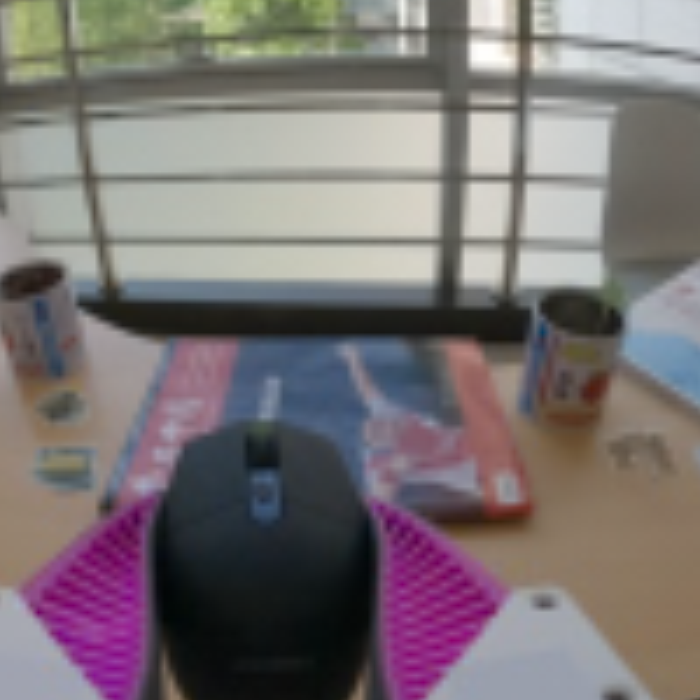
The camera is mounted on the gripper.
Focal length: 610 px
camera-to-spot at pixel (45, 220) distance - 1.899 meters
the spot at pixel (409, 262) observed depth - 1.902 meters
viewer distance to the spot at pixel (248, 325) - 1.916 meters
front-most of the spot at pixel (640, 675), the spot at pixel (633, 437) - The spot at pixel (640, 675)
measured distance the spot at pixel (633, 437) to the spot at pixel (409, 262) - 1.508 meters
the spot at pixel (668, 437) distance to camera - 0.428 meters
camera-to-spot at pixel (24, 451) distance - 0.414 meters
